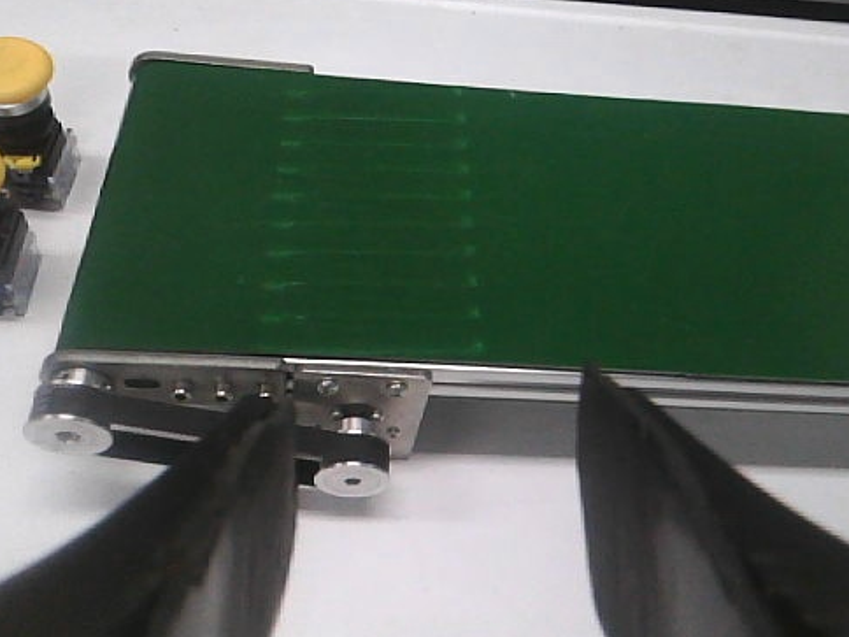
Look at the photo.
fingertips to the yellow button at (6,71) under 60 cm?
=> yes
